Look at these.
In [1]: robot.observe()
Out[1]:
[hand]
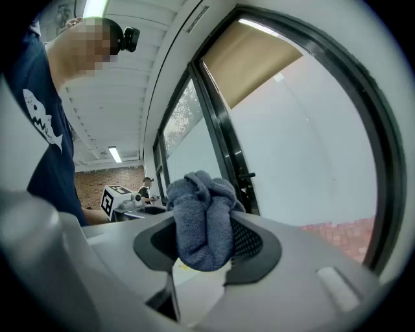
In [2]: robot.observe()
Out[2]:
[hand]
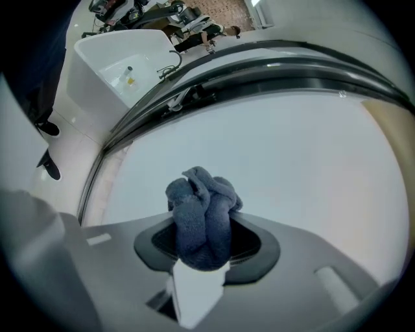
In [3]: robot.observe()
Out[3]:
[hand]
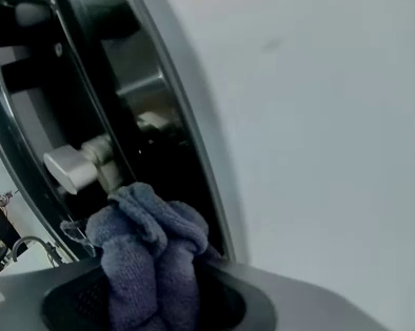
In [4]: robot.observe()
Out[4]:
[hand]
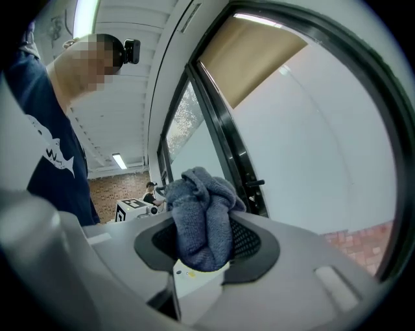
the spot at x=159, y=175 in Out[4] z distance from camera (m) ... 2.754
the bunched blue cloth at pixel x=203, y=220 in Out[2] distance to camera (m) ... 0.074
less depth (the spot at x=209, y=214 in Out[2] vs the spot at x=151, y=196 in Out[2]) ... spot at x=209, y=214 in Out[2]
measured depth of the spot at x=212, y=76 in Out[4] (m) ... 0.659
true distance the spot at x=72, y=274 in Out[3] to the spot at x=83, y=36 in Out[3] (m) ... 0.142
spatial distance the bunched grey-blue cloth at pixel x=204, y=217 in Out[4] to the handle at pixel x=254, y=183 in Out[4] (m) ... 0.447
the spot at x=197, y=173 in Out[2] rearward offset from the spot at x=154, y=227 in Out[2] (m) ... 0.037
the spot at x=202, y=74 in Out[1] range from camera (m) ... 0.833
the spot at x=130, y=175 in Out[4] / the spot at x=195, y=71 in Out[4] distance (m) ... 4.173
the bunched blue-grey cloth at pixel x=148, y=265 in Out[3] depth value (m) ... 0.064
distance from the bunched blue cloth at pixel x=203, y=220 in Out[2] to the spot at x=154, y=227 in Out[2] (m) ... 0.038
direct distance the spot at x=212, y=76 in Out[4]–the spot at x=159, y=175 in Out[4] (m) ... 2.783
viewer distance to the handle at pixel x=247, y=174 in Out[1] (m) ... 0.525
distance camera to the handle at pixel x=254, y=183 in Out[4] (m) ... 0.456
